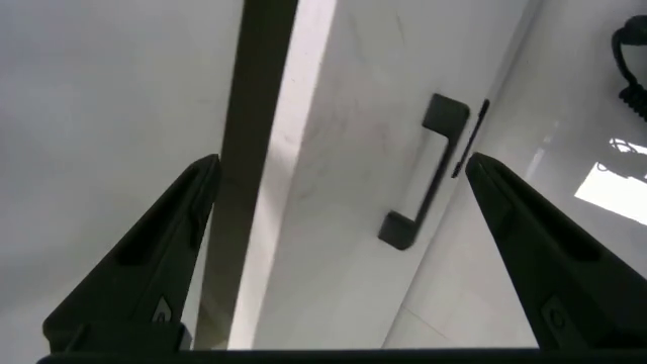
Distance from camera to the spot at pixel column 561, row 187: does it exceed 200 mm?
Yes

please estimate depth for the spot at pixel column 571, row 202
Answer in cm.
48.4 cm

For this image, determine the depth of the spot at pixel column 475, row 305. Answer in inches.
23.5 in

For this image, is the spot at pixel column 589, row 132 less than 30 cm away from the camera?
No

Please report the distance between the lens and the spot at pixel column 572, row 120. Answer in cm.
46.7 cm

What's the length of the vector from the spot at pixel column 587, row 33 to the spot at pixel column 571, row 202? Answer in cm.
23.1 cm

